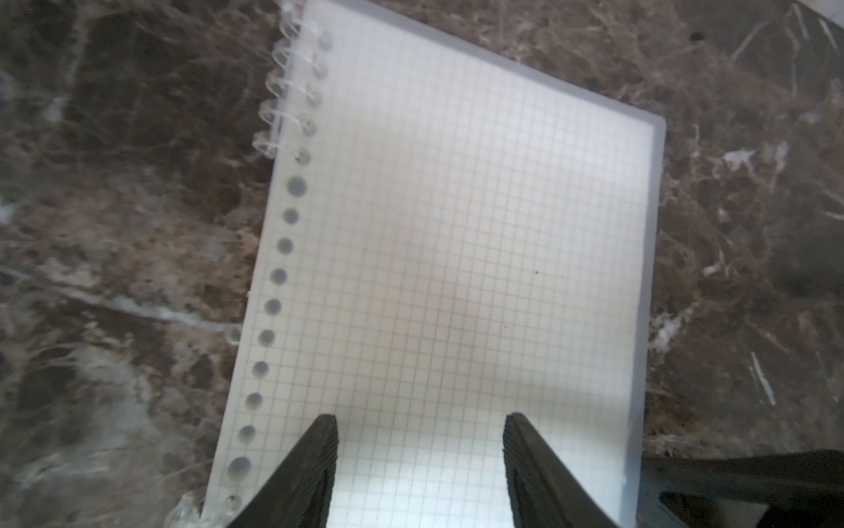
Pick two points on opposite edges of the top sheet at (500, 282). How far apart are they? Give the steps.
Actual size ≈ 16.1 cm
Opposite edges: (258, 253), (649, 301)
Apparent size = √((649 − 258)² + (301 − 253)²) = 394 px
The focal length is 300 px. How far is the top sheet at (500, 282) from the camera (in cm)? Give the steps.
Depth = focal length × actual size / apparent size = 300 × 16.1 / 394 = 12.3 cm
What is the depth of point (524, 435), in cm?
8.3
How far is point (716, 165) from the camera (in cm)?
14.3
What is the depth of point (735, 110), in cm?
14.7
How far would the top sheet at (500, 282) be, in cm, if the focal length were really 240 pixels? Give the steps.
Depth = focal length × actual size / apparent size = 240 × 16.1 / 394 = 9.8 cm
